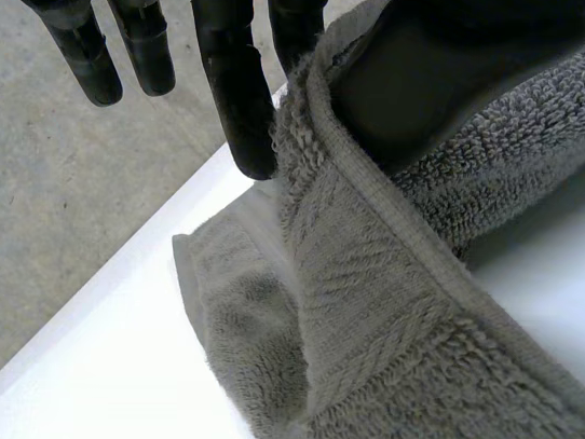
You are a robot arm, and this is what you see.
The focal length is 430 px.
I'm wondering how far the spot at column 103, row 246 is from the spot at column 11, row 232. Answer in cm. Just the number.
12.0

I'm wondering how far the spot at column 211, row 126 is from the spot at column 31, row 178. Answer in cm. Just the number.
27.9

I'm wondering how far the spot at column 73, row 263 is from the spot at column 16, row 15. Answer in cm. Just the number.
34.9

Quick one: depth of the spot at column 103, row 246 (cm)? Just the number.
63.0

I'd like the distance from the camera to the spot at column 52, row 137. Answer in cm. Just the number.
58.4

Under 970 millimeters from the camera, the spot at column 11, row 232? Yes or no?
Yes.

